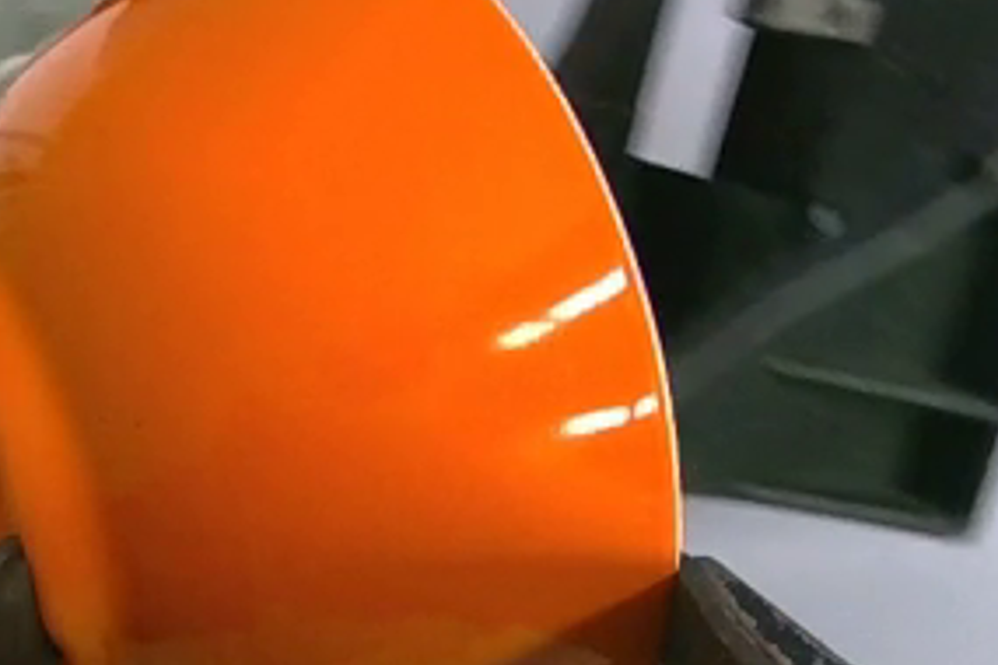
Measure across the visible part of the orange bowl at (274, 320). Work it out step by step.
Real span ≈ 6.4 cm
Edge pixels: (21, 542), (625, 240)
Span in the image = √((625 - 21)² + (542 - 240)²) = 675 px
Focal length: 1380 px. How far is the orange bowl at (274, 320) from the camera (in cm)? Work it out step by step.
Distance from the camera = focal length · real span / span in the image = 1380 · 6.4 / 675 = 13.1 cm
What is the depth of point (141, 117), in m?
0.133
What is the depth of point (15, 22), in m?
0.501
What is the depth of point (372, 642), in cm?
13.1
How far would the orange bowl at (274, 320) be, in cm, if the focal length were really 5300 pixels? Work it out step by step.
Distance from the camera = focal length · real span / span in the image = 5300 · 6.4 / 675 = 50.3 cm
